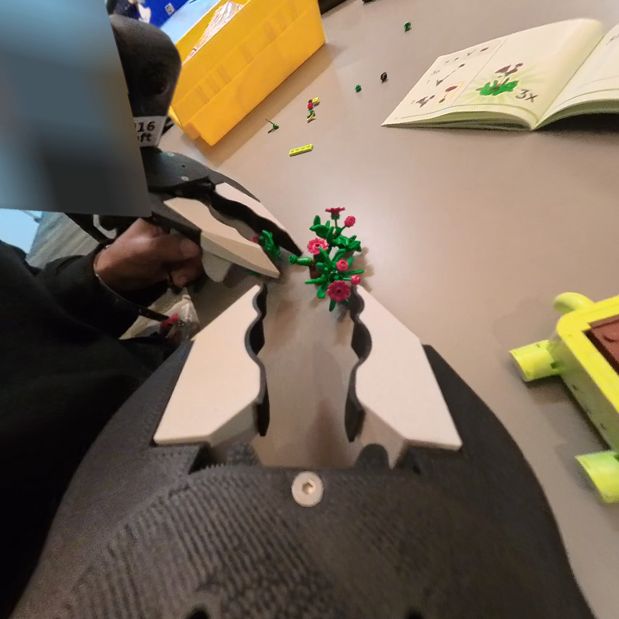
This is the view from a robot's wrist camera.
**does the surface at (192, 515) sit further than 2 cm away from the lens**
yes

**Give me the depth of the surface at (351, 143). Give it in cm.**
It's roughly 29 cm from the lens.

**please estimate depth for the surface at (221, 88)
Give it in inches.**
I'd estimate 16 in.

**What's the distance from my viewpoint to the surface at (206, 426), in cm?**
6 cm.

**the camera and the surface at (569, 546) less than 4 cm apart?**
no

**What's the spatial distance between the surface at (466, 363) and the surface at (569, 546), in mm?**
Roughly 79 mm.

